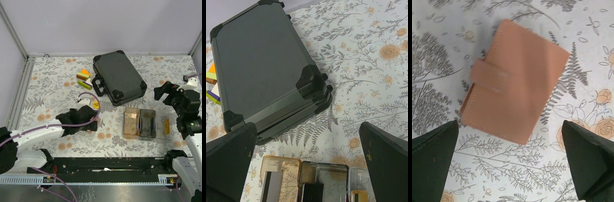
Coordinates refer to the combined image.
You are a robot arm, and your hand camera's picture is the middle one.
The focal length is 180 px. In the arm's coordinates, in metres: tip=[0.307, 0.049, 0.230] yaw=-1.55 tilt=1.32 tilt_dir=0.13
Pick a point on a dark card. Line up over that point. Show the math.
Dark card: pixel (312, 192)
Spot straight below the gripper: (357, 158)
Error right in the picture: about -0.074 m
Error up in the picture: about -0.057 m
Picture right, in the arm's axes = (cos(yaw), sin(yaw)) = (cos(-1.55), sin(-1.55)) = (0.021, -1.000)
Picture up, in the arm's axes = (-sin(yaw), cos(yaw)) = (1.000, 0.021)
Move = error right * picture right + error up * picture up = -0.074 * (0.021, -1.000) + (-0.057) * (1.000, 0.021) = (-0.059, 0.073) m
Target = tip + move = (0.307, 0.049) + (-0.059, 0.073) = (0.248, 0.122) m
Length of the move = sqrt((-0.059)^2 + 0.073^2) = 0.094 m
Lined up to begin with (within 0.02 m)? 0.094 >= 0.02, so no
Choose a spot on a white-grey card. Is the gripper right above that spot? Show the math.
White-grey card: pixel (273, 187)
Spot straight below the gripper: (357, 158)
Error right in the picture: about -0.162 m
Error up in the picture: about -0.050 m
Picture right, in the arm's axes = (cos(yaw), sin(yaw)) = (cos(-1.55), sin(-1.55)) = (0.021, -1.000)
Picture up, in the arm's axes = (-sin(yaw), cos(yaw)) = (1.000, 0.021)
Move = error right * picture right + error up * picture up = -0.162 * (0.021, -1.000) + (-0.050) * (1.000, 0.021) = (-0.053, 0.161) m
Target = tip + move = (0.307, 0.049) + (-0.053, 0.161) = (0.254, 0.210) m
Length of the move = sqrt((-0.053)^2 + 0.161^2) = 0.169 m
Lined up (within 0.02 m)? 0.169 >= 0.02, so no
